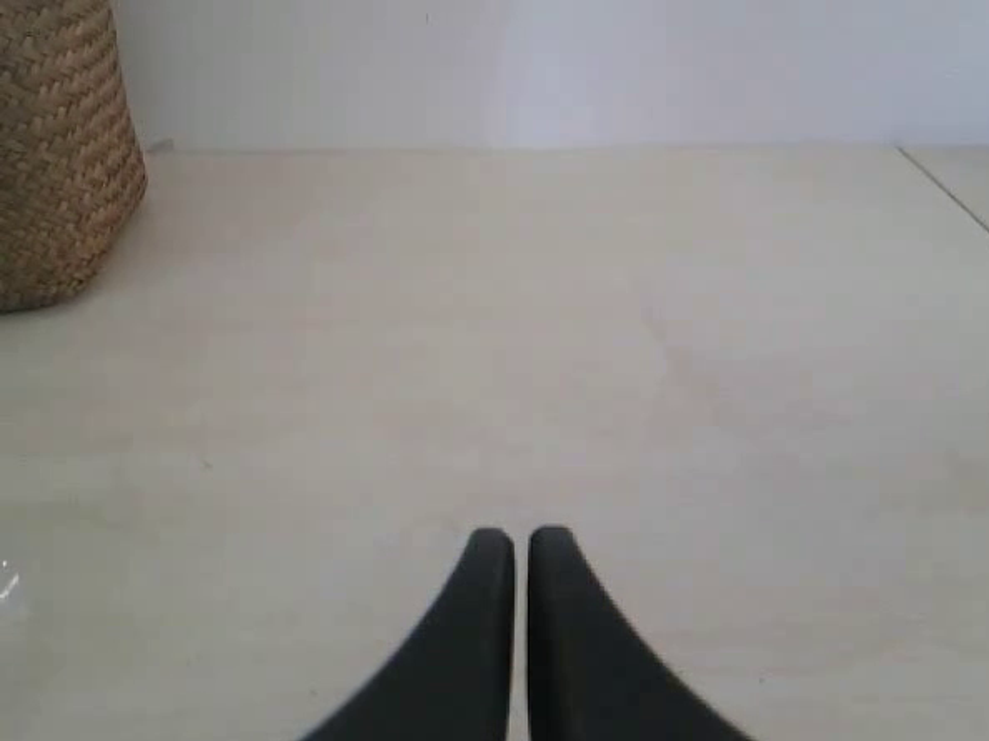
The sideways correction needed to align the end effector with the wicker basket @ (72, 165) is 0.241 m left.
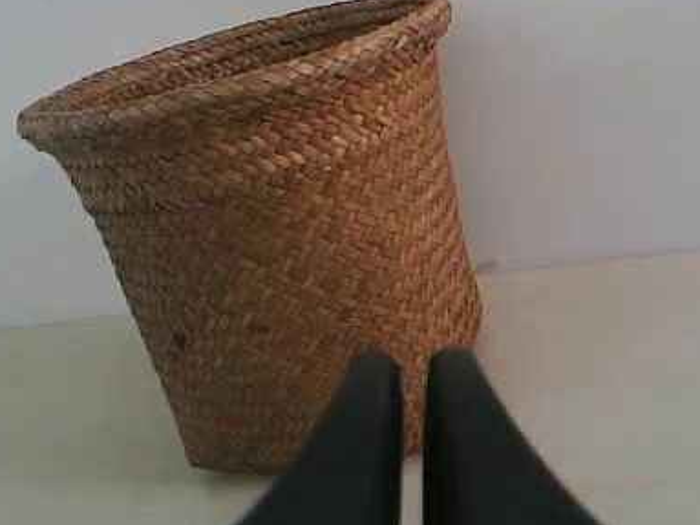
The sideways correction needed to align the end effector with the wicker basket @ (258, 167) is 0.073 m left.
